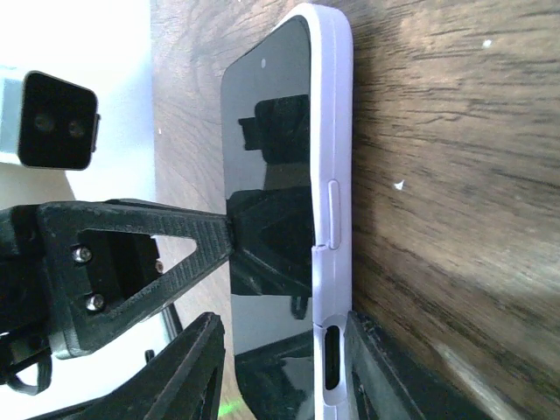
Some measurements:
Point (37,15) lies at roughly 41.5 cm from the camera.
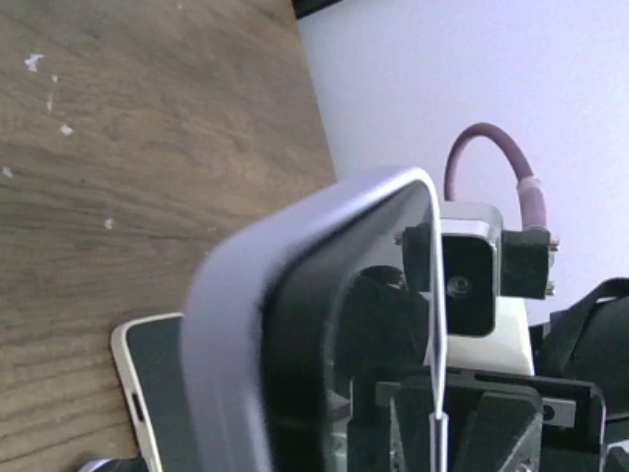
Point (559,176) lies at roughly 78.4 cm from the camera.
